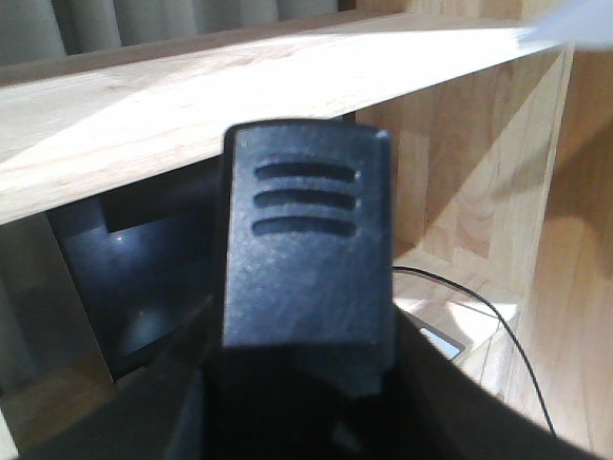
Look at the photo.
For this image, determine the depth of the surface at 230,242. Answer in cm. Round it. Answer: 8 cm
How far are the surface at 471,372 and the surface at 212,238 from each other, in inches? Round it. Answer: 14 in
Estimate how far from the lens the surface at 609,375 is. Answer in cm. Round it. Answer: 71 cm
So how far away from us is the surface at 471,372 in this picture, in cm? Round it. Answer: 64 cm
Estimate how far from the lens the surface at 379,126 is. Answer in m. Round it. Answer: 0.76 m
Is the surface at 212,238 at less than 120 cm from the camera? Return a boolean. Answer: true
